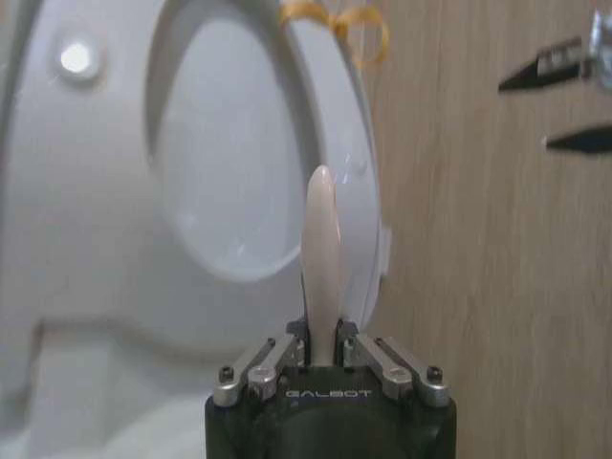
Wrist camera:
How far back from the lens is the surface at x=267, y=81?

42.3 centimeters

Where along the depth axis is the surface at x=336, y=332, counting from the camera?

17.8 centimeters

What is the depth separation between the surface at x=362, y=366 and the surface at x=490, y=190, the farther of the two?

44.0 centimeters

distance camera the surface at x=469, y=246

60.1 centimeters

How far is the surface at x=550, y=234 from where the picture was taken?

49.6 centimeters

How far does the surface at x=300, y=193 lie from the point of view of this shot?

41.5 centimeters

Distance, the surface at x=336, y=332 to the surface at x=550, y=234?

49.6 centimeters

